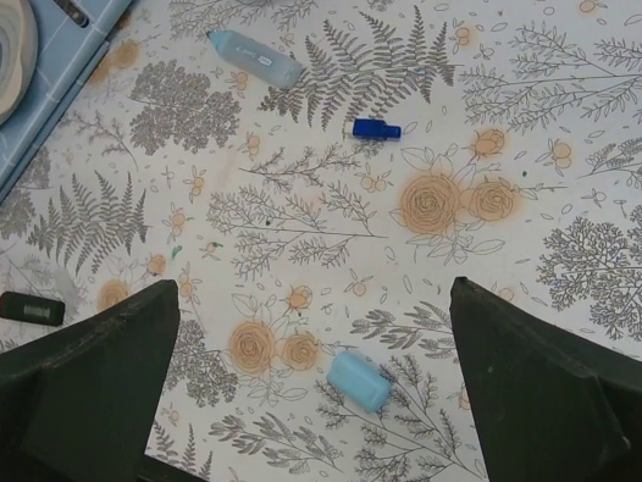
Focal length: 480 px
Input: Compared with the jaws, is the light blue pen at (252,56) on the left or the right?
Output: left
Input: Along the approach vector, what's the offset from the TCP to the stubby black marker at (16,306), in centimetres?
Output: 15.3 cm
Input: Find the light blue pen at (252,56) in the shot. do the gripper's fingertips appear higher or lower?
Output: lower
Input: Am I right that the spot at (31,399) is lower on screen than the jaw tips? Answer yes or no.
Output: yes
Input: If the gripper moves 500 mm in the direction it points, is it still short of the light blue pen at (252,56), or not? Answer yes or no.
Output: no
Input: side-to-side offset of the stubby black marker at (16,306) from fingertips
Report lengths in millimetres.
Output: 289 mm left
